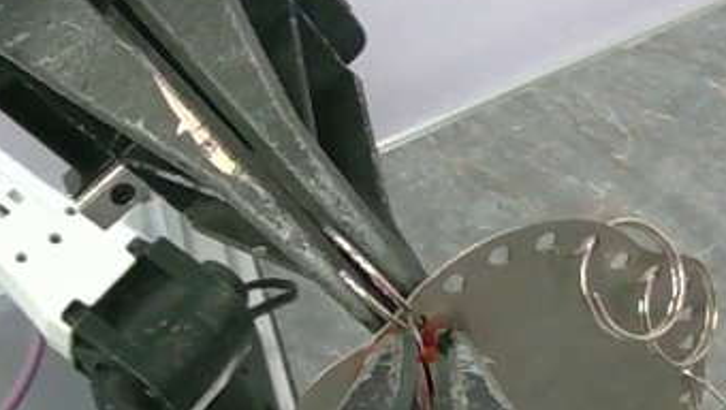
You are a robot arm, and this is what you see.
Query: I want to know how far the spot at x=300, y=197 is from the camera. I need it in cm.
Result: 16.1 centimeters
